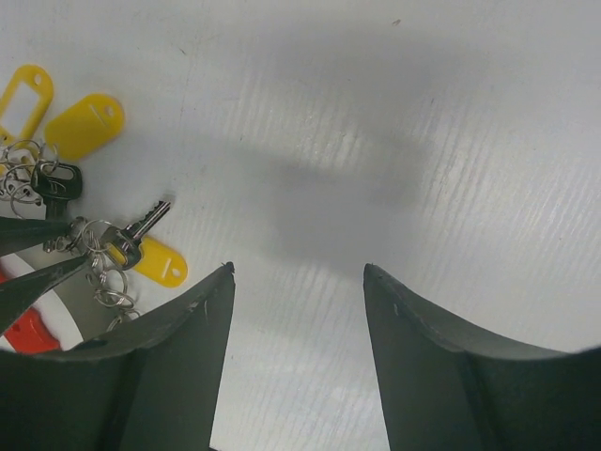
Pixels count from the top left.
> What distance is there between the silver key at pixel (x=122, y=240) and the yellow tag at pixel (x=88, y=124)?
6.2 cm.
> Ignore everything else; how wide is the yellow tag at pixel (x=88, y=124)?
2.3 cm.
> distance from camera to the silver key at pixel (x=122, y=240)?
19.6 cm.
